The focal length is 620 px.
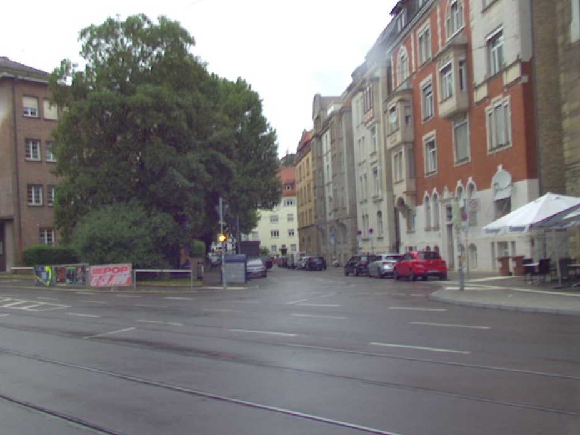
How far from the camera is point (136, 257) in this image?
30.2 meters

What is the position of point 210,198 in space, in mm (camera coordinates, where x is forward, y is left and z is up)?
(37210, 4811, 1091)

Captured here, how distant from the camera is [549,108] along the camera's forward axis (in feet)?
98.7

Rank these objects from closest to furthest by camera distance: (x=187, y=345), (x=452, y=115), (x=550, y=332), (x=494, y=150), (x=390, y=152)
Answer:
1. (x=187, y=345)
2. (x=550, y=332)
3. (x=494, y=150)
4. (x=452, y=115)
5. (x=390, y=152)

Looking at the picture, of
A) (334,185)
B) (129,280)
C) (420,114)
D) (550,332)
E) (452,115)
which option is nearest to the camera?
(550,332)

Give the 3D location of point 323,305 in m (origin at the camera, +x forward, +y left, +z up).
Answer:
(16.40, -0.83, -2.25)

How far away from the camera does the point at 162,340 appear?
10070 millimetres

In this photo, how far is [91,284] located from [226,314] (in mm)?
13958

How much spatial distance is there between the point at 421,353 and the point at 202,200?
27036 mm

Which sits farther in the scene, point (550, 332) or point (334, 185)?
point (334, 185)

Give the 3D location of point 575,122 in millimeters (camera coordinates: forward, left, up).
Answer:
(25850, -10944, 3522)

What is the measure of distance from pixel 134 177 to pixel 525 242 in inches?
817

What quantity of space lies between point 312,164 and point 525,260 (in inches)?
1971

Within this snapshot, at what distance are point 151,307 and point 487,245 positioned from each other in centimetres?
2236

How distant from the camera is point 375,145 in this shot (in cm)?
5325

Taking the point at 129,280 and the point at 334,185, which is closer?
the point at 129,280

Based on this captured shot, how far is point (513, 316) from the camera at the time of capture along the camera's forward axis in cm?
1274

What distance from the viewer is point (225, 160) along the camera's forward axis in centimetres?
3679

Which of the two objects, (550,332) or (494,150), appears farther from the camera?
(494,150)

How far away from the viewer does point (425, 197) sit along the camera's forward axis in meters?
43.0

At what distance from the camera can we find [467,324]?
1142 cm

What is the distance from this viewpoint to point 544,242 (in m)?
29.5

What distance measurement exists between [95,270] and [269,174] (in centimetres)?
4034
